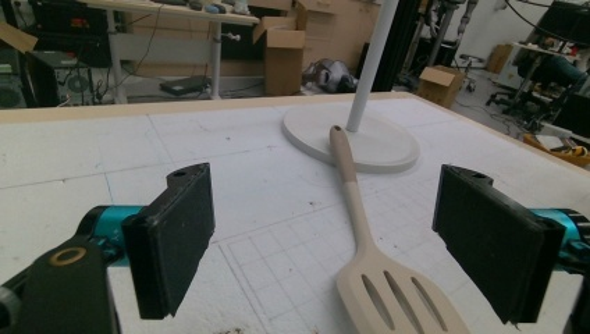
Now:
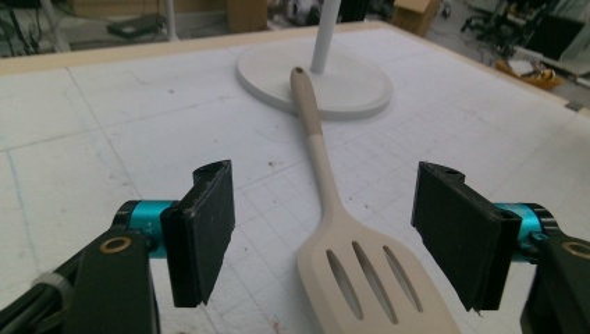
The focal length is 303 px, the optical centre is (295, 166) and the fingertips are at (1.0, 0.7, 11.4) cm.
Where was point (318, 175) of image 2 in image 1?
[353, 216]
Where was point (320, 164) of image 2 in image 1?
[355, 207]
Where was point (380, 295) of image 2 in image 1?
[410, 316]
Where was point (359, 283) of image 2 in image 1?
[391, 302]
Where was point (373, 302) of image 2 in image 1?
[404, 319]
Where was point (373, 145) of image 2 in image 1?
[401, 196]
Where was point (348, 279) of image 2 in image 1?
[381, 298]
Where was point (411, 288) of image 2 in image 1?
[436, 313]
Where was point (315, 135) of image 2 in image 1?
[350, 182]
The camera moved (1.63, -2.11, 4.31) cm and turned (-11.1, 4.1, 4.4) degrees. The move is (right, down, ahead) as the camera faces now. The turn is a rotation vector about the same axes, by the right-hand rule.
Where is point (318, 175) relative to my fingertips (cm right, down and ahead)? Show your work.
In image 1: (353, 216)
Lens distortion: small
With the camera's turn undone = (353, 216) rotated by (11.1, -4.1, -4.4) degrees = (332, 153)
Shift in y = 153 - 175 = -22 px
Pixels from centre = 153 - 166 = -13 px
Depth = (focal length * move down - pixels from centre * move ahead) / shift = (303 * (-2.11) - (-13) * 4.31) / (-22) = (-639.33 - (-56.03)) / (-22) = -583.3 / (-22) = 26.5 cm
Right of the camera = (x - centre x) * depth / focal length = (318 - 295) * 26.5 / 303 = 2.0 cm
Down from the camera = (y - centre y) * depth / focal length = (175 - 166) * 26.5 / 303 = 0.8 cm
From the fingertips = (right, down, depth) - fingertips = (2.0, 0.8, 26.5) - (1.0, 0.7, 11.4) = (1.0, 0.1, 15.1) cm
Between the fingers? no
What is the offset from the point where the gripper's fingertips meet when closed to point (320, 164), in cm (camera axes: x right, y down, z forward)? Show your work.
In image 1: (355, 207)
Lens distortion: small
With the camera's turn undone = (355, 207) rotated by (11.1, -4.1, -4.4) degrees = (333, 144)
Shift in y = 144 - 164 = -20 px
Pixels from centre = 144 - 166 = -22 px
Depth = (focal length * move down - pixels from centre * move ahead) / shift = (303 * (-2.11) - (-22) * 4.31) / (-20) = (-639.33 - (-94.82)) / (-20) = -544.51 / (-20) = 27.2 cm
Right of the camera = (x - centre x) * depth / focal length = (320 - 295) * 27.2 / 303 = 2.2 cm
Down from the camera = (y - centre y) * depth / focal length = (164 - 166) * 27.2 / 303 = -0.2 cm
From the fingertips = (right, down, depth) - fingertips = (2.2, -0.2, 27.2) - (1.0, 0.7, 11.4) = (1.2, -0.9, 15.8) cm
Between the fingers? no
